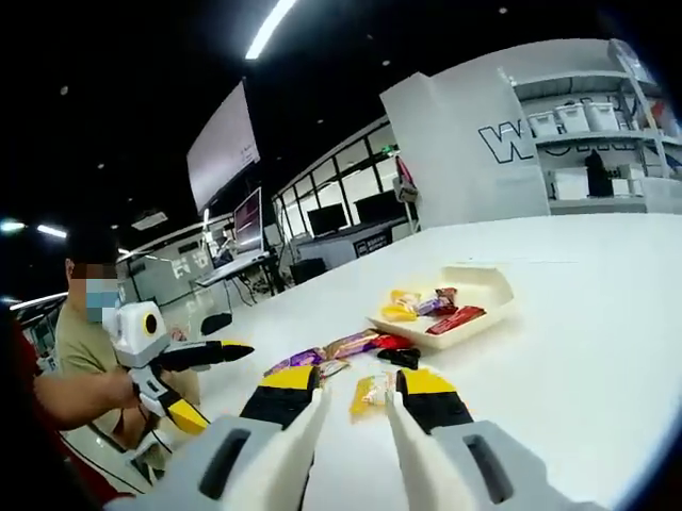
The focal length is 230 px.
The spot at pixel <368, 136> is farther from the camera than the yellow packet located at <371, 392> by 134.1 inches.
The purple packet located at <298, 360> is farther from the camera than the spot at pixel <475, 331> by 1.7 inches.
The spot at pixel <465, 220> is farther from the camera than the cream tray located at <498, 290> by 83.3 inches.
